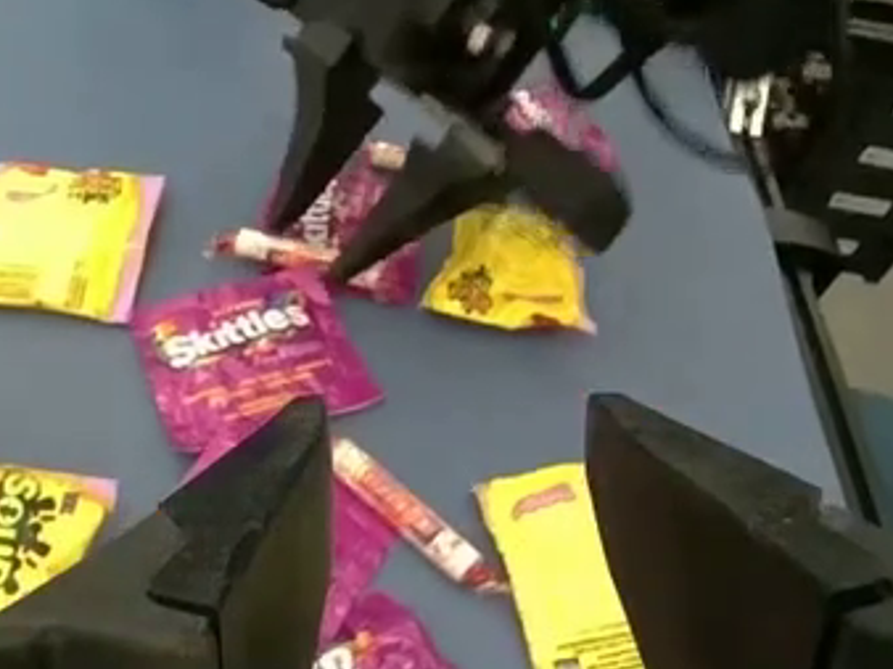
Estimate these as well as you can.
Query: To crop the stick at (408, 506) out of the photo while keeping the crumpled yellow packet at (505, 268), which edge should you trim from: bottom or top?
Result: Bottom
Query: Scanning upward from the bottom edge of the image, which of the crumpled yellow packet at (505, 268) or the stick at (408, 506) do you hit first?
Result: The stick
